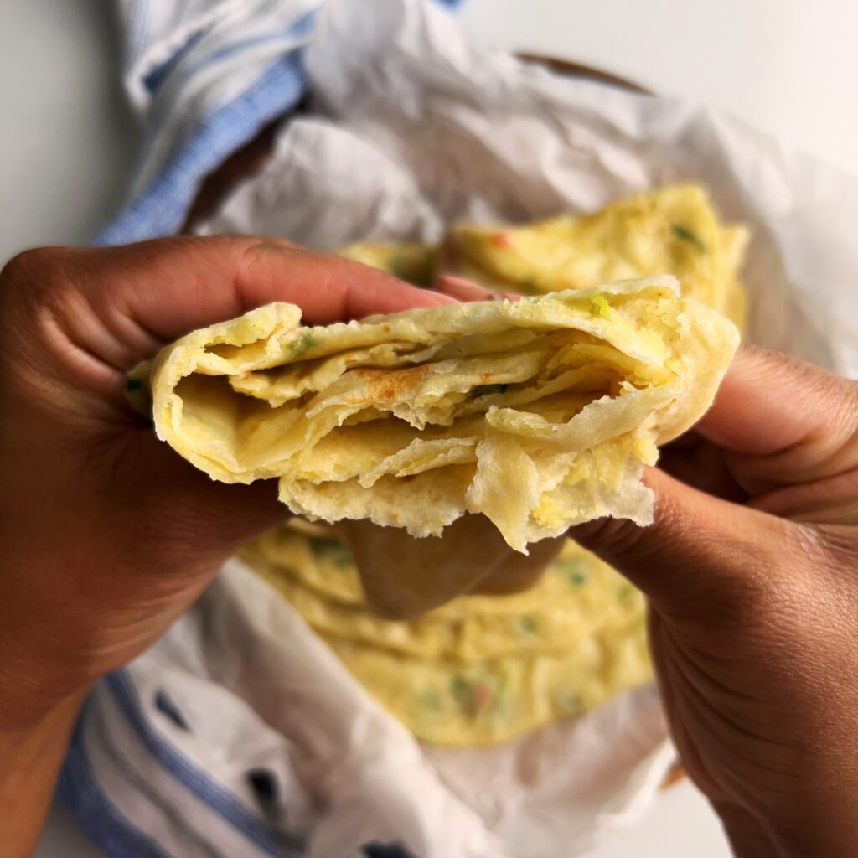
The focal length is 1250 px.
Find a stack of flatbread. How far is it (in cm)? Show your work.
Position in the image: (472, 453)
Endpoints: (301, 612), (717, 221)
Span in the image = sqrt((717 - 301)**2 + (612 - 221)**2) = 571 px
Physical span ~ 20.0 cm
Distance = focal length * physical span / span in the image = 1250 * 20.0 / 571 = 43.8 cm
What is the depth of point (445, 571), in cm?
54.8
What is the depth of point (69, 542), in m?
0.53
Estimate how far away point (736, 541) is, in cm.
49.2
